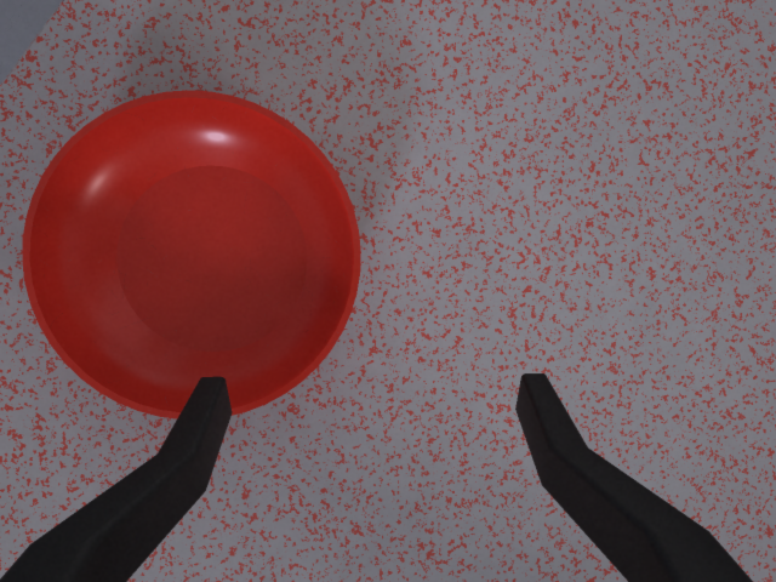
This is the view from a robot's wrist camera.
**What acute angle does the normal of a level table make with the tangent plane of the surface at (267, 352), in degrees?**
~57°

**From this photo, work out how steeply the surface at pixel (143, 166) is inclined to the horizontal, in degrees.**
~34°

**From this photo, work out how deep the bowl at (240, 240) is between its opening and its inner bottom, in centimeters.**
~2.1 centimeters

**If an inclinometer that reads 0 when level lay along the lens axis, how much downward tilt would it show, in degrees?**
~85°

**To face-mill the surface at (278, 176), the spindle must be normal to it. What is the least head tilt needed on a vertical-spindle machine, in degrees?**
~32°

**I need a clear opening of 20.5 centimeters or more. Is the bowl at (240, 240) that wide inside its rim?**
no

